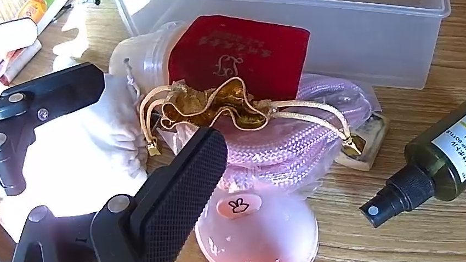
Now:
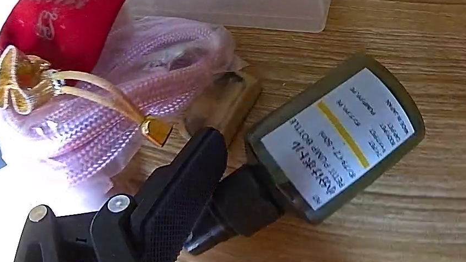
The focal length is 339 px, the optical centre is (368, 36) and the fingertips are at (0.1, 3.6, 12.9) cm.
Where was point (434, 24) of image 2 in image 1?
out of view
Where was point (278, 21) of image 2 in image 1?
[390, 81]
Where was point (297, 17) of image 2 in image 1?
[405, 79]
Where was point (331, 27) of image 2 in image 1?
[429, 86]
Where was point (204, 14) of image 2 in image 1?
[329, 73]
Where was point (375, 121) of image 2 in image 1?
out of view
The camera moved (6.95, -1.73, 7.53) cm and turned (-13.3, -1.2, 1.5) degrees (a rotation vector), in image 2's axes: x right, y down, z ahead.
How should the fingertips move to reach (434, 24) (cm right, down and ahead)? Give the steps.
Match in image 1: out of view, so can't triangulate
Depth: about 17.6 cm
Right of the camera = (x - centre x) * depth / focal length = (434 - 368) * 17.6 / 339 = 3.4 cm
Down from the camera = (y - centre y) * depth / focal length = (24 - 36) * 17.6 / 339 = -0.6 cm
From the fingertips = (right, down, depth) - fingertips = (3.4, -0.6, 17.6) - (0.1, 3.6, 12.9) = (3.3, -4.2, 4.7) cm
Would the fingertips close on that exact spot? no
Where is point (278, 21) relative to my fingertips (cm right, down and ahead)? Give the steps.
Match in image 1: (390, 81)
Lens distortion: small
With the camera's turn undone = (390, 81) rotated by (13.3, 1.2, -1.5) degrees = (397, 1)
Shift in x = 397 - 278 = 119 px
Pixels from centre = 397 - 368 = 29 px
Depth = (focal length * move right - pixels from centre * move ahead) / shift = (339 * 6.95 - 29 * 7.53) / 119 = (2356.05 - 218.37) / 119 = 2137.68 / 119 = 18.0 cm
Right of the camera = (x - centre x) * depth / focal length = (278 - 368) * 18.0 / 339 = -4.8 cm
Down from the camera = (y - centre y) * depth / focal length = (21 - 36) * 18.0 / 339 = -0.8 cm
From the fingertips = (right, down, depth) - fingertips = (-4.8, -0.8, 18.0) - (0.1, 3.6, 12.9) = (-4.9, -4.4, 5.1) cm
Would the fingertips close on that exact spot? no
